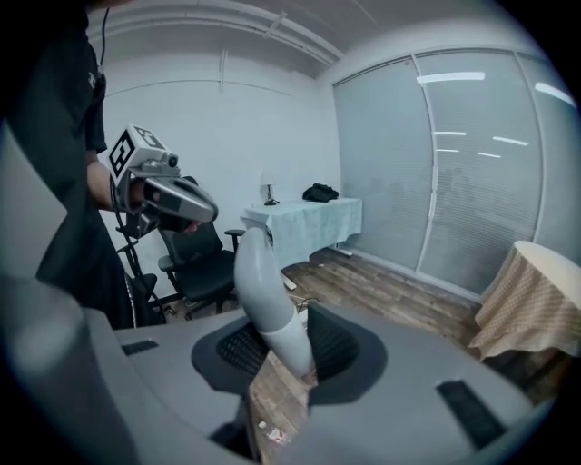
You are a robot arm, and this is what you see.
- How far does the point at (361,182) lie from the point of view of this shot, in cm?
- 145.6 centimeters
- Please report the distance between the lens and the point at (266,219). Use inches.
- 36.8 inches
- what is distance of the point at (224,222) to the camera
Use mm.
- 1257 millimeters
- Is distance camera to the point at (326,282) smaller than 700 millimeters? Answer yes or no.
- No
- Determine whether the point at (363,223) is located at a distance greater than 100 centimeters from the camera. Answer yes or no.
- Yes
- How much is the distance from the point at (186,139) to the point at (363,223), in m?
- 2.063 meters
